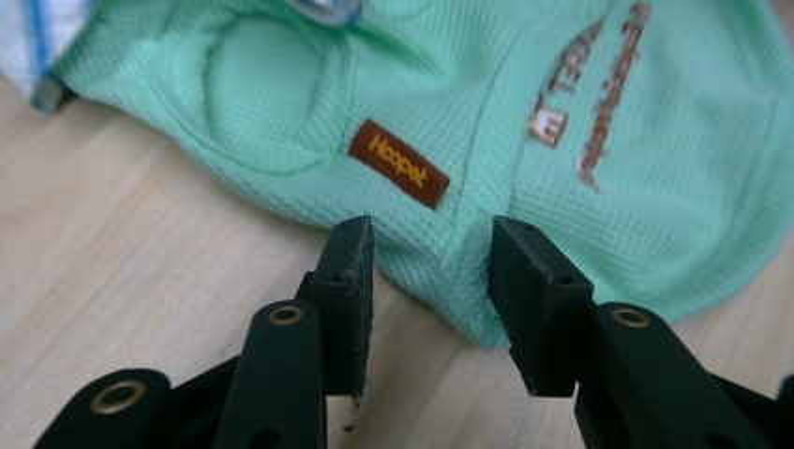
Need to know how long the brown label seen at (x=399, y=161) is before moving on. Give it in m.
about 0.026 m
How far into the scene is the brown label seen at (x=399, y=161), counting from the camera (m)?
about 0.100 m
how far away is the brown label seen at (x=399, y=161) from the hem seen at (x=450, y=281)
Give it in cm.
about 3.1 cm
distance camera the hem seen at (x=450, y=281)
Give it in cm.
about 9.4 cm
